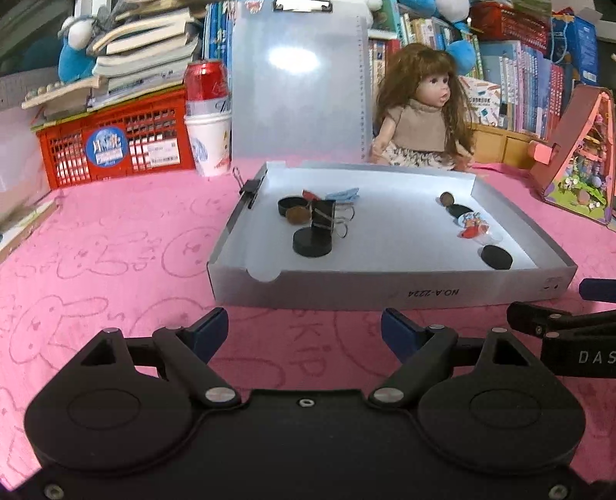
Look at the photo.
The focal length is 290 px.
### To get the pink cloth at x=123, y=254 more centred, should the arm rotate the camera a bit left?
yes

### Where should a highlight box go to cover the shallow grey box at x=403, y=255, right or left?
right

